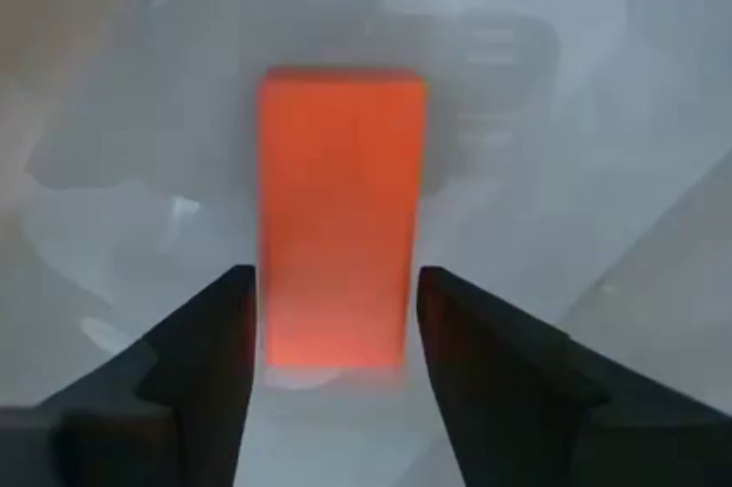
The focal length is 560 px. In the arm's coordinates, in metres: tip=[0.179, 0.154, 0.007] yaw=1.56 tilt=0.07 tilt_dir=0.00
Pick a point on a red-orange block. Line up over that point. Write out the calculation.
Red-orange block: pixel (342, 210)
Spot straight below the gripper: (345, 283)
Error right in the picture ≈ -0.001 m
Error up in the picture ≈ 0.019 m
Picture right, in the arm's axes = (cos(yaw), sin(yaw)) = (cos(1.56), sin(1.56)) = (0.011, 1.000)
Picture up, in the arm's axes = (-sin(yaw), cos(yaw)) = (-1.000, 0.011)
Move = error right · picture right + error up · picture up = -0.001 · (0.011, 1.000) + 0.019 · (-1.000, 0.011) = (-0.019, -0.001) m
Target = tip + move = (0.179, 0.154) + (-0.019, -0.001) = (0.160, 0.153) m
Distance to move = √((-0.019)² + (-0.001)²) = 0.019 m
Lined up before the move (within 0.02 m)? 0.019 < 0.02, so yes
